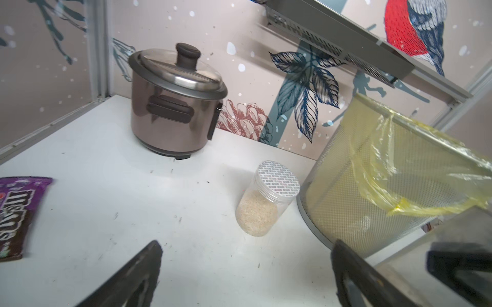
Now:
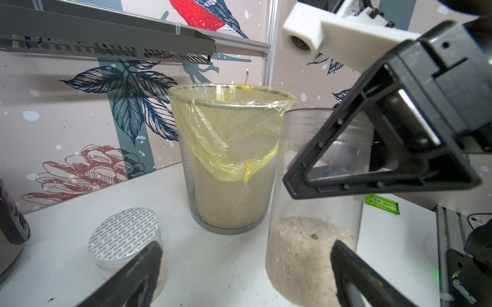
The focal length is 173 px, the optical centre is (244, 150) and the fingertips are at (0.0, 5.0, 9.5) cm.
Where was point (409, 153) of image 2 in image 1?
out of view
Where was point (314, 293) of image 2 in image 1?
out of view
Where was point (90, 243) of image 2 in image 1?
[259, 168]
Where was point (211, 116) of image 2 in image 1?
[399, 137]
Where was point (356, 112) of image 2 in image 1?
out of view
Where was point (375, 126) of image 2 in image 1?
out of view
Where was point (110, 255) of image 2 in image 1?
[269, 185]
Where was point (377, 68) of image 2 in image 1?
out of view
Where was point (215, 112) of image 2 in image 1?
[408, 137]
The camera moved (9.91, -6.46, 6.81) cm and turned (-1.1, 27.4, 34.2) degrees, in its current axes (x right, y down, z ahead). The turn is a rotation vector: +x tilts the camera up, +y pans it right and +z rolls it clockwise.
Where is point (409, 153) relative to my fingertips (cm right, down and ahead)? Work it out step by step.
In image 1: out of view, so can't triangulate
Estimated depth: about 8.7 cm
Right of the camera = (x - centre x) * depth / focal length = (409 - 244) * 8.7 / 173 = 8.3 cm
Down from the camera = (y - centre y) * depth / focal length = (153 - 150) * 8.7 / 173 = 0.2 cm
From the fingertips = (right, down, depth) - fingertips = (8.3, 0.2, 8.7) - (0.0, 5.0, 9.5) = (8.3, -4.8, -0.8) cm
Between the fingers? no
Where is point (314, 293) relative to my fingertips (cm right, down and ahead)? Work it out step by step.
In image 1: out of view, so can't triangulate
Estimated depth: about 11.6 cm
Right of the camera: about 4.7 cm
Down from the camera: about 9.0 cm
From the fingertips = (right, down, depth) - fingertips = (4.7, 9.0, 11.6) - (0.0, 5.0, 9.5) = (4.7, 4.0, 2.1) cm
Between the fingers? no
